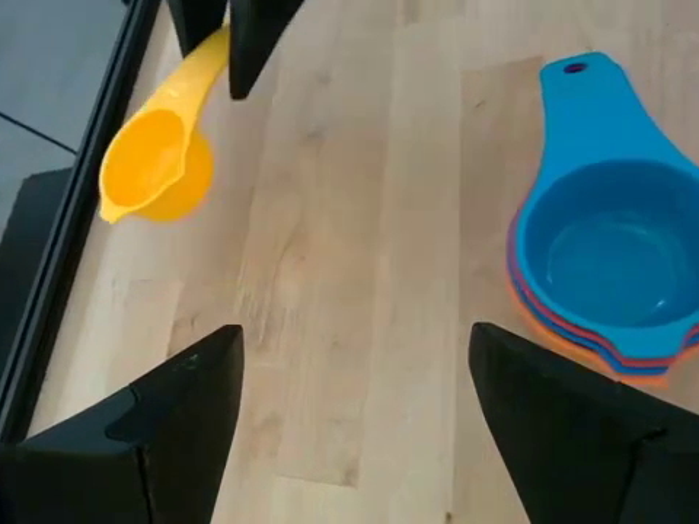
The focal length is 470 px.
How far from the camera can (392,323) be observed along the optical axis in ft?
0.85

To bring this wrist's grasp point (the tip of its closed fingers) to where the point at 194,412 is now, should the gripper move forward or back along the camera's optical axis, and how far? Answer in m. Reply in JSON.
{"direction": "back", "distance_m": 0.038}

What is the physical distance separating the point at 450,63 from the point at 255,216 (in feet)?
0.53

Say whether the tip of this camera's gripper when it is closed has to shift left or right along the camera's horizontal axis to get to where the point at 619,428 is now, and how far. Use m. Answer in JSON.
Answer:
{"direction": "right", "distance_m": 0.033}

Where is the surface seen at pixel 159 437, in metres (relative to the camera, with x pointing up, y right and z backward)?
(-0.023, -0.025, -0.060)

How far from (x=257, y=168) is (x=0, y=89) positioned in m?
2.77

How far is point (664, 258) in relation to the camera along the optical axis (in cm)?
19.9

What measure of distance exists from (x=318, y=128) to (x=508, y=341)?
262 millimetres

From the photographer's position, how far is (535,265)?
0.635 feet

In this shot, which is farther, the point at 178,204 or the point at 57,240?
the point at 57,240

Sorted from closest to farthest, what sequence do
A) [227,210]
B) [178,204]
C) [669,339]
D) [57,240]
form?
1. [669,339]
2. [178,204]
3. [227,210]
4. [57,240]

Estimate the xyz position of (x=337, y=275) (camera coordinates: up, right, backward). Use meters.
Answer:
(-0.008, -0.008, -0.282)

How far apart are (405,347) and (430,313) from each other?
0.02 meters

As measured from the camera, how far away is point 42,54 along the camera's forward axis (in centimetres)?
227.4

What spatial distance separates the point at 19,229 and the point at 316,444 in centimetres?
209.3

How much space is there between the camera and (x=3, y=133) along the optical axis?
85.14 inches

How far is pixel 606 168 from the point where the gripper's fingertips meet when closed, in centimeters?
13.5

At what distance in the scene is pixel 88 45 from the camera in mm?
2132

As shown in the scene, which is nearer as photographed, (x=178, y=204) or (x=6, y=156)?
(x=178, y=204)

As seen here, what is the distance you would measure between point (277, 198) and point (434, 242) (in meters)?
0.11

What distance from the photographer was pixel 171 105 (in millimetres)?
249

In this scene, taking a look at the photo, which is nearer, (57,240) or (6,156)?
(57,240)

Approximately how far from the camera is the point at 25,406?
0.33m

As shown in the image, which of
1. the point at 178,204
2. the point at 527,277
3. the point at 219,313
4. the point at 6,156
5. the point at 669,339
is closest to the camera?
the point at 669,339

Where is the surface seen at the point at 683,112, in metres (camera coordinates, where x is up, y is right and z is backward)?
(0.075, 0.166, -0.244)

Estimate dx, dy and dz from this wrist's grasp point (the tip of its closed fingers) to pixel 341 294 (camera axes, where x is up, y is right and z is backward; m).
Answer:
(0.001, -0.009, -0.166)

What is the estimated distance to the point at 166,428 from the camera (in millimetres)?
62
